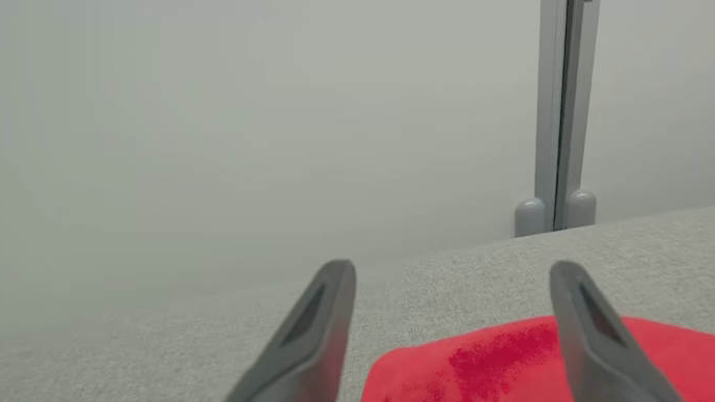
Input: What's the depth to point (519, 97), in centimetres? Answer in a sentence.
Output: From the viewpoint of this photo, point (519, 97) is 57.2 cm away.
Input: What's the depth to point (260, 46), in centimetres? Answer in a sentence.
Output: From the viewpoint of this photo, point (260, 46) is 54.8 cm away.
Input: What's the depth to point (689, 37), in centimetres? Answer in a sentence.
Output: From the viewpoint of this photo, point (689, 37) is 54.1 cm away.
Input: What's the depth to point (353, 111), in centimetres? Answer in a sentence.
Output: From the viewpoint of this photo, point (353, 111) is 57.9 cm away.
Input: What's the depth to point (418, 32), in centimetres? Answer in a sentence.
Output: From the viewpoint of this photo, point (418, 32) is 54.1 cm away.
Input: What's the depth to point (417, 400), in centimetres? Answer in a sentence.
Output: From the viewpoint of this photo, point (417, 400) is 18.0 cm away.
